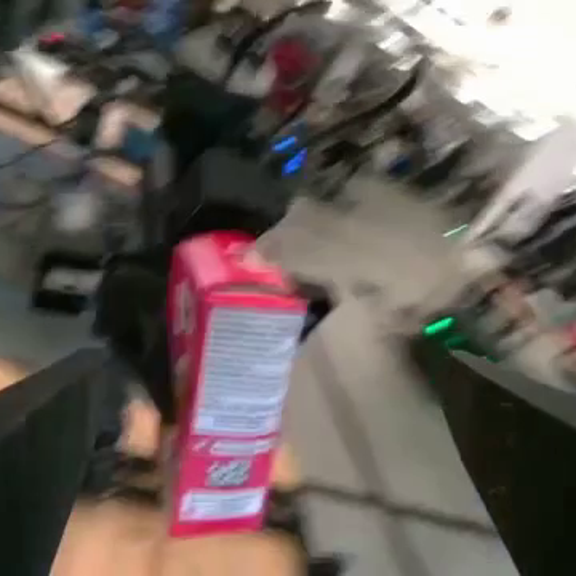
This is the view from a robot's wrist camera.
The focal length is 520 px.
How far are the tips of the gripper jaws from the red box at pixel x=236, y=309, in centimetres? No need to be exact. Leave out the unit.

9

